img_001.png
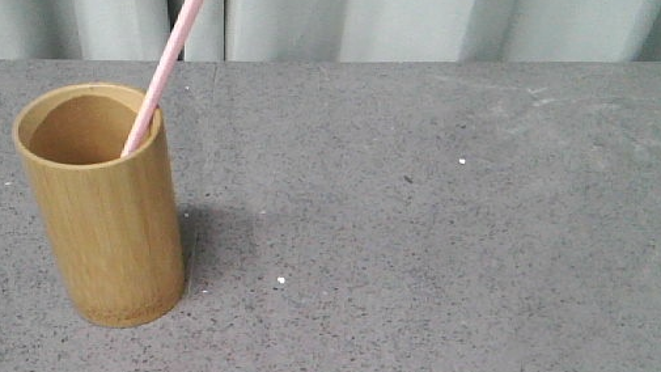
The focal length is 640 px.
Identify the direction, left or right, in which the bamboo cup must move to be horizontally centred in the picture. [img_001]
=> right
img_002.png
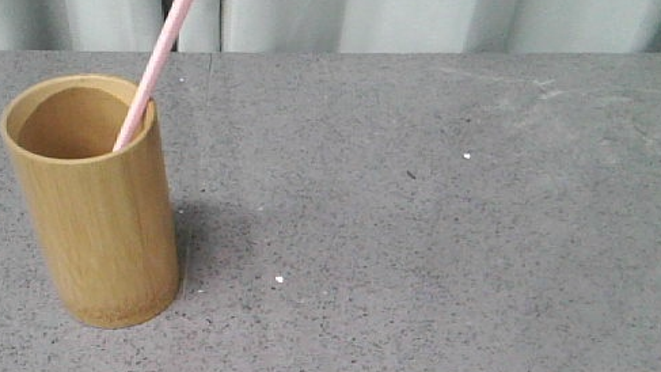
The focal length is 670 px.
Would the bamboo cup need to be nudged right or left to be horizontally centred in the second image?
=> right
